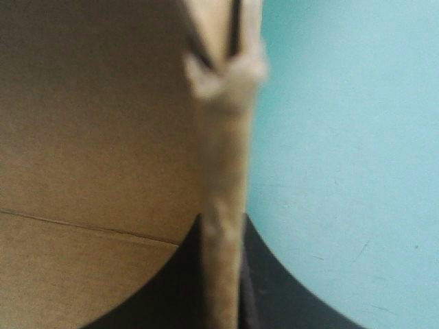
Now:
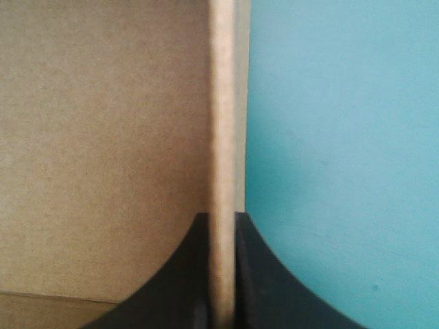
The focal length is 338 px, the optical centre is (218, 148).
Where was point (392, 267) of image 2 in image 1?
[433, 235]
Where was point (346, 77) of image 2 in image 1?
[381, 94]
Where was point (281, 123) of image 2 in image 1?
[336, 121]
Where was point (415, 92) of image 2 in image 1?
[431, 105]
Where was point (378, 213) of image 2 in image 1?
[416, 189]
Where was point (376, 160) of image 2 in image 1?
[409, 149]
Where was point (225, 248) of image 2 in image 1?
moved
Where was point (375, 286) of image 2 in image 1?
[422, 251]
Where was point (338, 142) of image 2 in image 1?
[379, 136]
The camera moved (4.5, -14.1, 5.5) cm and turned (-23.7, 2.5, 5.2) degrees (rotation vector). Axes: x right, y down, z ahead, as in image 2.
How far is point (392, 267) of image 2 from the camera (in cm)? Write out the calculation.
Match in image 1: (433, 235)
Lens distortion: small
With the camera's turn undone = (433, 235) rotated by (23.7, -2.5, -5.2) degrees = (412, 74)
Shift in y = 74 - 267 = -193 px
Pixels from centre = 74 - 148 = -74 px
Depth = (focal length * move down - pixels from centre * move ahead) / shift = (338 * (-14.1) - (-74) * 5.5) / (-193) = (-4765.8 - (-407)) / (-193) = -4358.8 / (-193) = 22.6 cm
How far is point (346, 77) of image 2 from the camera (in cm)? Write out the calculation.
Match in image 1: (381, 94)
Lens distortion: small
With the camera's turn undone = (381, 94) rotated by (23.7, -2.5, -5.2) degrees = (377, -84)
Shift in y = -84 - 77 = -161 px
Pixels from centre = -84 - 148 = -232 px
Depth = (focal length * move down - pixels from centre * move ahead) / shift = (338 * (-14.1) - (-232) * 5.5) / (-161) = (-4765.8 - (-1276)) / (-161) = -3489.8 / (-161) = 21.7 cm
